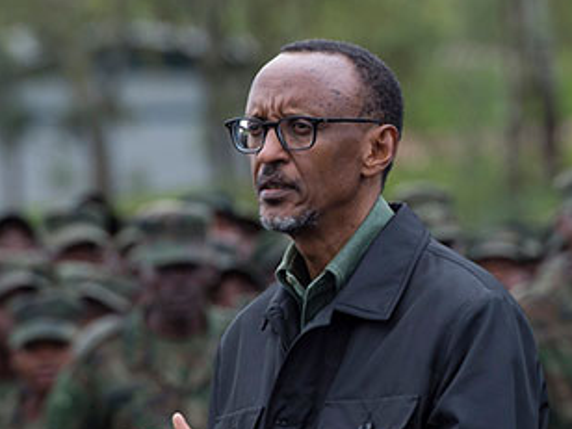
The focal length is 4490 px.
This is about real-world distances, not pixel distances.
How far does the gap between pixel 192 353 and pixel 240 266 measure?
2411 mm

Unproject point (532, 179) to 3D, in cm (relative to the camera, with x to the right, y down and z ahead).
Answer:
(376, -54, 6864)

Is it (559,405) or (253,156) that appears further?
(559,405)

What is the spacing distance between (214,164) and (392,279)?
2392 inches

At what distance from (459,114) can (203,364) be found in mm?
43068

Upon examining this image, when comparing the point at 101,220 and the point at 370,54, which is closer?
the point at 370,54

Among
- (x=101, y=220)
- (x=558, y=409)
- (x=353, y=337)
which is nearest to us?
(x=353, y=337)

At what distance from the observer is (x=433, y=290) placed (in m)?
9.12

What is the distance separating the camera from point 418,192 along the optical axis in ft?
85.4

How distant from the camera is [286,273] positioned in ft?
31.2

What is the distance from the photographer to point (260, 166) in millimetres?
9095

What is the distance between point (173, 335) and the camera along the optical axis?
19.3 m

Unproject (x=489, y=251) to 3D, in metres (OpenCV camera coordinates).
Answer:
(0.99, 0.18, 21.95)

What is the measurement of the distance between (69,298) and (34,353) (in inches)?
11.6

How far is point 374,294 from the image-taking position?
9114 millimetres

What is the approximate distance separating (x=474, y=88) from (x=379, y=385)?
53.6m

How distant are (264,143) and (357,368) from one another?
493 mm

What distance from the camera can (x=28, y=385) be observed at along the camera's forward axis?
2054 centimetres

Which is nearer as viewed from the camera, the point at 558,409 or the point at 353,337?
the point at 353,337

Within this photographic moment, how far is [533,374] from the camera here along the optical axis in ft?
30.3

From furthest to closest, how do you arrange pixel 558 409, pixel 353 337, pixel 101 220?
pixel 101 220 > pixel 558 409 > pixel 353 337

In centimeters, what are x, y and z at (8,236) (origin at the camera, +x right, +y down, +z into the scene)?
(-164, 13, 2651)

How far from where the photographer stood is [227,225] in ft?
83.3
